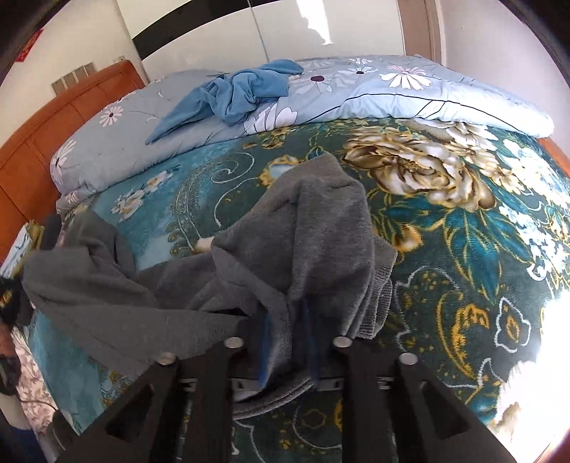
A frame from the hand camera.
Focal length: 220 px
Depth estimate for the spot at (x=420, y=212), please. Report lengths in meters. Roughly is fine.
It's about 0.20 m away.
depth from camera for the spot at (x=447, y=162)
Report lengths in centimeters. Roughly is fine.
It's about 24 cm away.
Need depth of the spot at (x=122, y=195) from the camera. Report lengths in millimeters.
Around 483 mm.
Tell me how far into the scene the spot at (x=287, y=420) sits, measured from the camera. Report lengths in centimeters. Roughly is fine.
12 cm or so.
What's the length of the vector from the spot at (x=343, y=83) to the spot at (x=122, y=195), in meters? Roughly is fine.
About 0.63 m, straight-line.
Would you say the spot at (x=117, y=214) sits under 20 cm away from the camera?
no
